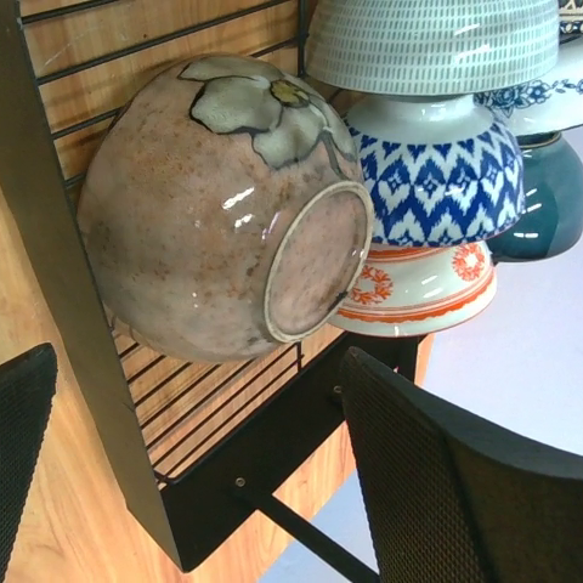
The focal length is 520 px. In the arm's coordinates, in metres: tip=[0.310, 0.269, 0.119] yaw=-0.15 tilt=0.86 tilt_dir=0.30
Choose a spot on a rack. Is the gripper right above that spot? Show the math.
Rack: pixel (209, 430)
Going straight down, the gripper lands at: (51, 267)
Error right in the picture ≈ 0.101 m
Error up in the picture ≈ -0.170 m
Picture right, in the arm's axes = (cos(yaw), sin(yaw)) = (cos(-0.15), sin(-0.15)) = (0.989, -0.149)
Picture up, in the arm's axes = (-sin(yaw), cos(yaw)) = (0.149, 0.989)
Move = error right × picture right + error up × picture up = 0.101 × (0.989, -0.149) + (-0.170) × (0.149, 0.989) = (0.075, -0.183) m
New position = tip + move = (0.310, 0.269) + (0.075, -0.183) = (0.385, 0.086) m
Distance to move = √(0.075² + (-0.183)²) = 0.198 m
Lined up (within 0.02 m)? 0.198 ≥ 0.02, so no
